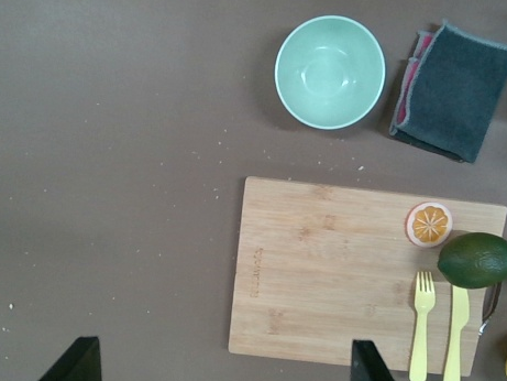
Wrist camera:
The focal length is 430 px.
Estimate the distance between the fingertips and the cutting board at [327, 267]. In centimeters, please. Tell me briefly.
39.1 centimeters from the fingertips.

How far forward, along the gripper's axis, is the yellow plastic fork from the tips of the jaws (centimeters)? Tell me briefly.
35.7 centimeters in the pointing direction.

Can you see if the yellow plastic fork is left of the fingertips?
No.

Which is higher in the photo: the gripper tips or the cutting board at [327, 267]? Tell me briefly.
The cutting board at [327, 267] is higher in the photo.

